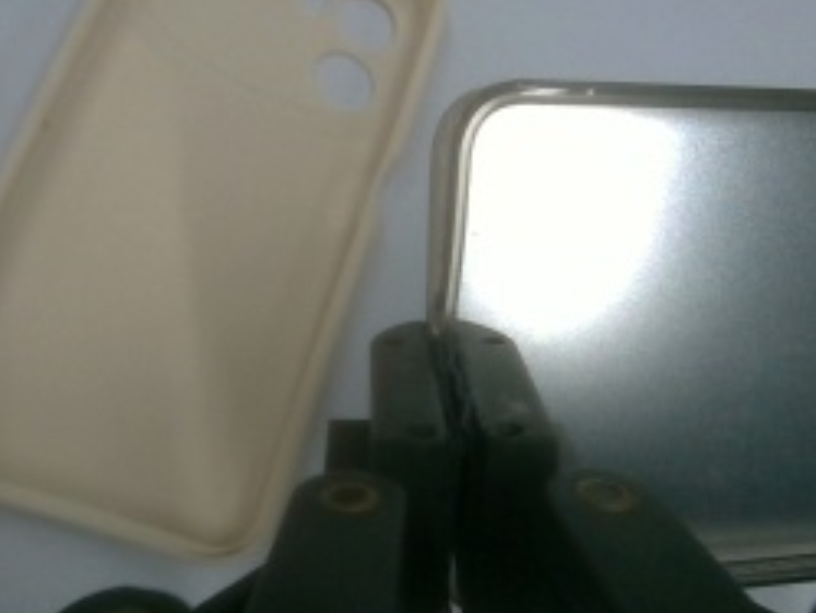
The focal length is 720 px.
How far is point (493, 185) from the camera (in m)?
0.092
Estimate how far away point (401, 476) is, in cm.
7.5
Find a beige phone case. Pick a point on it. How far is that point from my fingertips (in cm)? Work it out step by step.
Where the fingertips would meet: pixel (428, 375), depth: about 11.2 cm
Beige phone case: pixel (106, 408), depth: about 16.1 cm
Ahead = object depth - fingertip depth = 16.1 - 11.2 = 4.9 cm
Right of the fingertips: about -6.9 cm
Down from the fingertips: about 1.0 cm
Distance = sqrt(ahead^2 + right^2 + down^2) = sqrt(4.9^2 + (-6.9)^2 + 1.0^2) = 8.5 cm
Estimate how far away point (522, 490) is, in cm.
7.4
